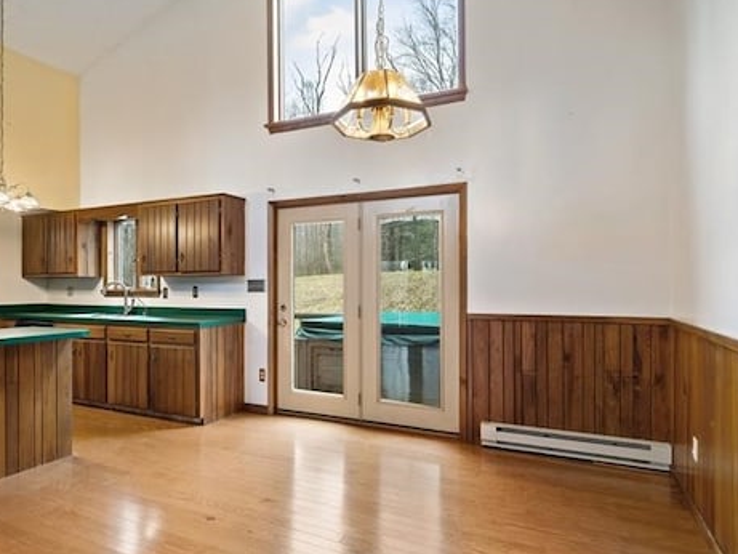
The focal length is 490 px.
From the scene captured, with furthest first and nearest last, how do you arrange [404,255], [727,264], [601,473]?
[404,255], [601,473], [727,264]

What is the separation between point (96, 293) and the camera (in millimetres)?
5692

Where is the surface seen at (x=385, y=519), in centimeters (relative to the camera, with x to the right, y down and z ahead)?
(8, 125, 250)

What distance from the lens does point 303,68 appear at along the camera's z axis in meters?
4.74

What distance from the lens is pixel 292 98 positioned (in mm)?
4724

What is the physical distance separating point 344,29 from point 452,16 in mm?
1023

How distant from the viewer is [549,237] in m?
3.65

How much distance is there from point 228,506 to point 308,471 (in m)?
0.67

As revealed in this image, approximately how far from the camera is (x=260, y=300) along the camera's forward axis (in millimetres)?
4713

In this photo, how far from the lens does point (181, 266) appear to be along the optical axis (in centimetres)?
479

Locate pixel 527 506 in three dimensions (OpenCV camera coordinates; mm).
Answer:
(858, 1253, 2681)

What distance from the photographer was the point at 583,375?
353cm

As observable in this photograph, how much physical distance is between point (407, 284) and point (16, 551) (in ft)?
9.93

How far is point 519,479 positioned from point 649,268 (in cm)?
165

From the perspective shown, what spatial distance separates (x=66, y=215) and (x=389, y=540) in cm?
522

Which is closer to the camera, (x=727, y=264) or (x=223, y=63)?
(x=727, y=264)

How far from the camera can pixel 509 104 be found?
379 centimetres

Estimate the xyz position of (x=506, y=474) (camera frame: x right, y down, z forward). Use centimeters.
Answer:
(88, 127, 316)

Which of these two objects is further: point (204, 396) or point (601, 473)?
point (204, 396)

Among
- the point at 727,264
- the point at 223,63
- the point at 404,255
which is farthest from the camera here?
the point at 223,63

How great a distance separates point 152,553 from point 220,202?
319 centimetres

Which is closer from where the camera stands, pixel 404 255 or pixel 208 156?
pixel 404 255

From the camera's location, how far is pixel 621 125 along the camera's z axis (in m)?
3.47
